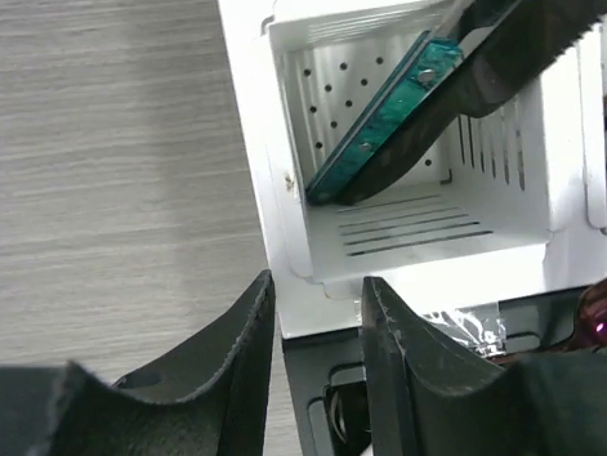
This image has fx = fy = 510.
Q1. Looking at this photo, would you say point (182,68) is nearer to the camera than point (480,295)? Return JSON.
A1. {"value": false}

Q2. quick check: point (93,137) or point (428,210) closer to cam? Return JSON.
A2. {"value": "point (428,210)"}

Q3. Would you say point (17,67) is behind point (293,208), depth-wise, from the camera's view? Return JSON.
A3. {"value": true}

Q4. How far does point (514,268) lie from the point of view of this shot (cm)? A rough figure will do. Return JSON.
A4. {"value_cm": 15}

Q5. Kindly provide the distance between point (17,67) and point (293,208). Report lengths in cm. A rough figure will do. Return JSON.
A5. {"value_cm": 19}

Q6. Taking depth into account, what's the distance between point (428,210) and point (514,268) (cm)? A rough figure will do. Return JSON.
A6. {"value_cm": 7}

